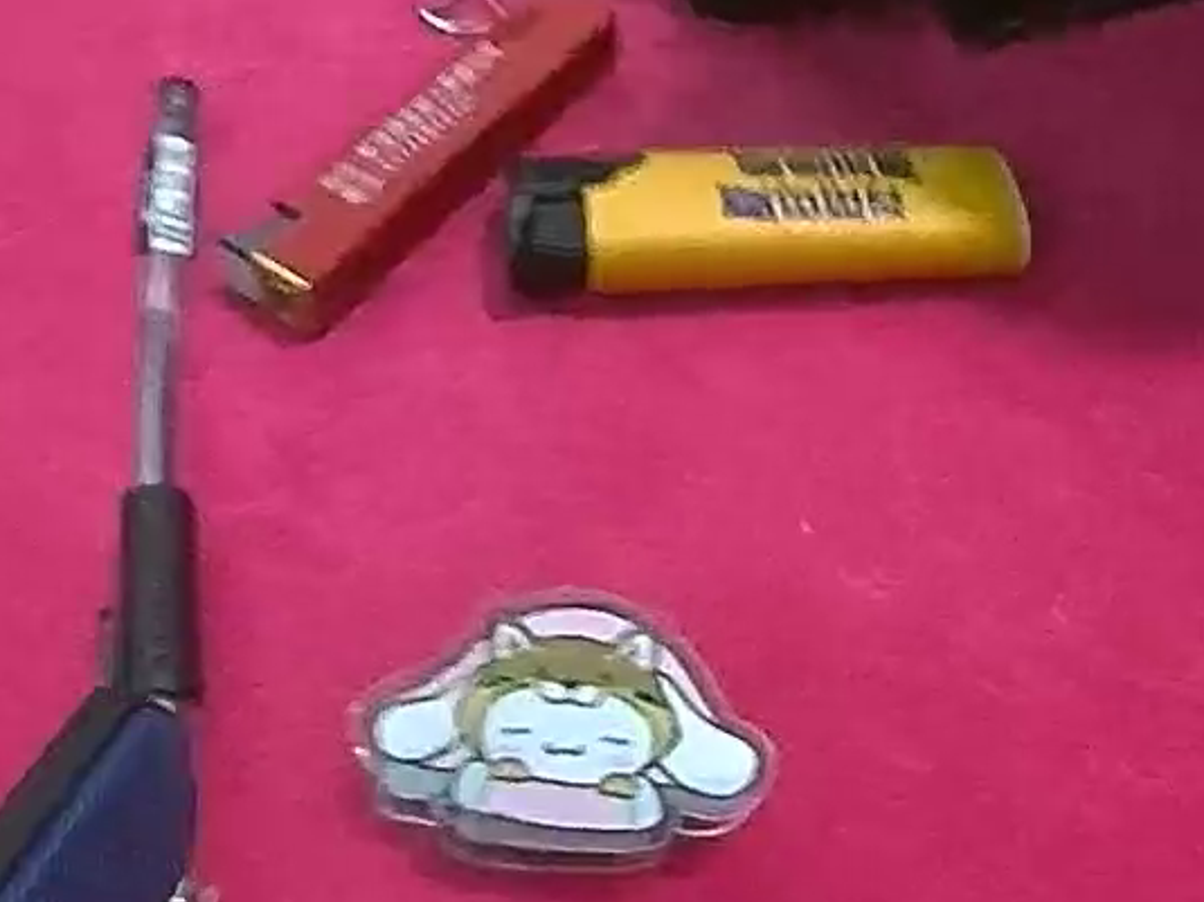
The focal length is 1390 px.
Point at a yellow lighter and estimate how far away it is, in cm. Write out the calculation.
Location: (647, 221)
Edges: (504, 228), (1026, 207)
Span in pixels = √((1026 − 504)² + (228 − 207)²) = 522 px
Actual span ≈ 7.9 cm
Distance from the camera = focal length × actual span / span in pixels = 1390 × 7.9 / 522 = 21.0 cm
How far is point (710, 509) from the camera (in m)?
0.18
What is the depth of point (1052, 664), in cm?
17.3
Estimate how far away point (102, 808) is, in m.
0.09
